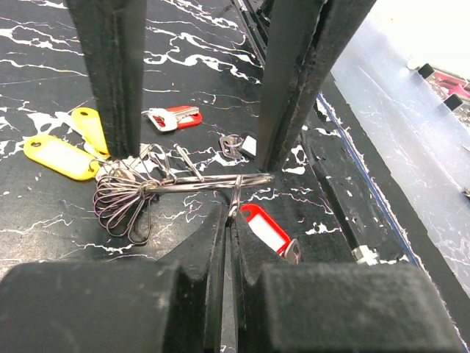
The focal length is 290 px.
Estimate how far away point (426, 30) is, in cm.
105.8
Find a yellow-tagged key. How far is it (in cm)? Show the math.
Pixel: (46, 150)
Edges: (26, 140), (95, 172)
Apparent span = sqrt((95 - 26)**2 + (172 - 140)**2) = 76 px
Actual span ~ 4.9 cm
Distance = focal length * actual span / apparent span = 290 * 4.9 / 76 = 18.7 cm
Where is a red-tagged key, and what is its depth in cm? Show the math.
Pixel: (263, 226)
Edges: (243, 205), (285, 248)
Apparent span = sqrt((285 - 243)**2 + (248 - 205)**2) = 60 px
Actual span ~ 4.4 cm
Distance = focal length * actual span / apparent span = 290 * 4.4 / 60 = 21.3 cm
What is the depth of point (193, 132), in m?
0.26
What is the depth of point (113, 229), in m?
0.18
